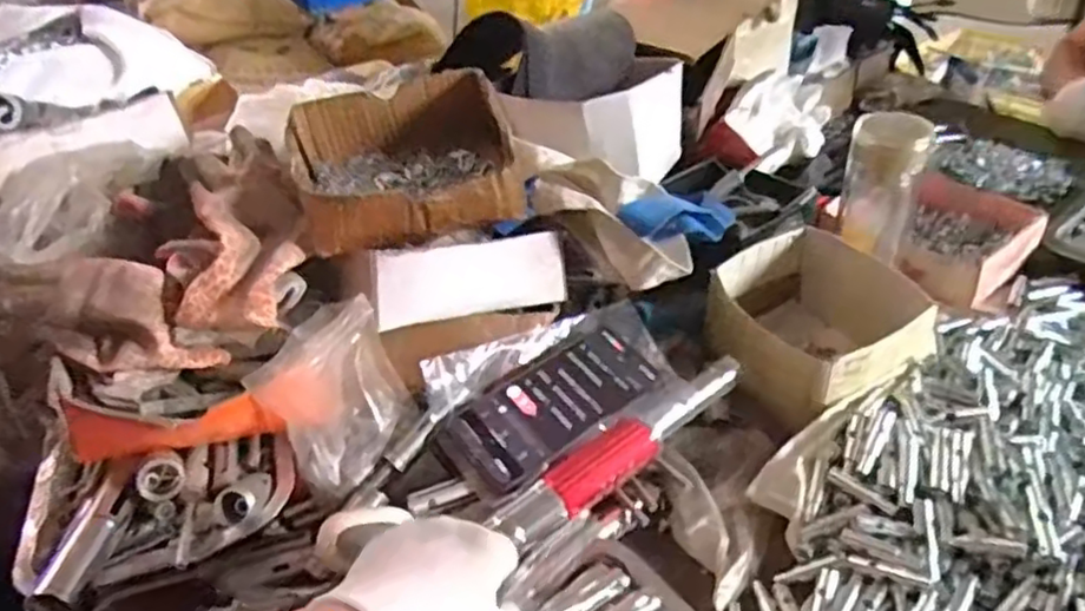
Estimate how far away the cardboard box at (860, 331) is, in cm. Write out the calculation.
Endpoints: (740, 387), (918, 285)
Actual size ≈ 17.9 cm
Size in pixels = √((918 - 740)² + (387 - 285)²) = 205 px
Focal length ≈ 760 px
Depth = focal length × actual size / size in pixels = 760 × 17.9 / 205 = 66.4 cm
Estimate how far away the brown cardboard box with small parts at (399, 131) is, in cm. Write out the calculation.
Endpoints: (294, 184), (510, 138)
Actual size ≈ 18.4 cm
Size in pixels = √((510 - 294)² + (184 - 138)²) = 221 px
Depth = focal length × actual size / size in pixels = 760 × 18.4 / 221 = 63.3 cm
